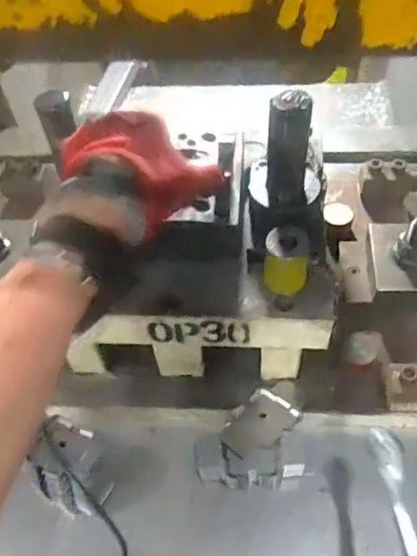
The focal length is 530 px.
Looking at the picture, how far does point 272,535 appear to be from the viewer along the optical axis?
492 mm

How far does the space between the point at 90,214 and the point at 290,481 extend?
13.12 inches

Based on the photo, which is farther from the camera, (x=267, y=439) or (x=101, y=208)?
(x=267, y=439)

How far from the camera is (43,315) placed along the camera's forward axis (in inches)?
12.87

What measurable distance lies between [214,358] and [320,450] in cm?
15.0

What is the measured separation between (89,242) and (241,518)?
31.2 centimetres

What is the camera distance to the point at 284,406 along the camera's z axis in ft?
1.757

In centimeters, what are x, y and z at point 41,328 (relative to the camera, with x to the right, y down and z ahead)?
(-10.1, 3.2, 32.4)

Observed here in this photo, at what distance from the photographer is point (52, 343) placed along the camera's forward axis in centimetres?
33.0

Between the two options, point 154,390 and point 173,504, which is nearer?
point 173,504

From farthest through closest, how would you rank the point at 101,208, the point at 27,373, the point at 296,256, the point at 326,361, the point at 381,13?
the point at 326,361, the point at 296,256, the point at 101,208, the point at 27,373, the point at 381,13

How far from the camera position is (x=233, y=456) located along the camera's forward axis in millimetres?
506

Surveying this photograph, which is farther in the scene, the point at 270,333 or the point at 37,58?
the point at 37,58

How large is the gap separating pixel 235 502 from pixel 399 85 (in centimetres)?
94.8

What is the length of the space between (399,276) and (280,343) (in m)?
0.176

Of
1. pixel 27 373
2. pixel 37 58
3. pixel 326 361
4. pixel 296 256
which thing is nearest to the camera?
pixel 27 373

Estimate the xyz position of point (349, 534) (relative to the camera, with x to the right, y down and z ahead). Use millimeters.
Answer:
(135, 247, 485)

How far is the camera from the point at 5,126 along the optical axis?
0.930 metres

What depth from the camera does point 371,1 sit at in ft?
0.538

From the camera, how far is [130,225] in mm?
374

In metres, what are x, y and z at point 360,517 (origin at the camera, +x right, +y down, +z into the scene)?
(0.148, 0.233, 0.492)

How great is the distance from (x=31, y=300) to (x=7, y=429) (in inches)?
3.05

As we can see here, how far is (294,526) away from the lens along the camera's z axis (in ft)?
1.630
